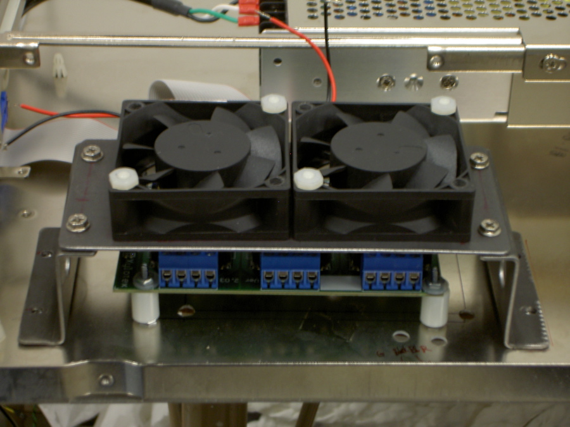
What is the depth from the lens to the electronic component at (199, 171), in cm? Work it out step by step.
Edge pixels: (109, 190), (290, 190)
True span across the line of sight: about 6.4 cm
Span in the image = 290 - 109 = 181 px
Focal length: about 1460 px
Depth = focal length * true span / span in the image = 1460 * 6.4 / 181 = 51.6 cm
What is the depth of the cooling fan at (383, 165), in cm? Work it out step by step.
Edge pixels: (294, 190), (474, 190)
True span across the line of sight: about 6.4 cm
Span in the image = 474 - 294 = 180 px
Depth = focal length * true span / span in the image = 1460 * 6.4 / 180 = 51.9 cm
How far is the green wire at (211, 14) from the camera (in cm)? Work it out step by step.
Edge pixels: (188, 13), (237, 18)
True span across the line of sight: about 2.2 cm
Span in the image = sqrt((237 - 188)^2 + (18 - 13)^2) = 49 px
Depth = focal length * true span / span in the image = 1460 * 2.2 / 49 = 65.6 cm
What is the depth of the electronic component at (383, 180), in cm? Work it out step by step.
Edge pixels: (293, 189), (474, 189)
True span across the line of sight: about 6.4 cm
Span in the image = 474 - 293 = 181 px
Depth = focal length * true span / span in the image = 1460 * 6.4 / 181 = 51.6 cm
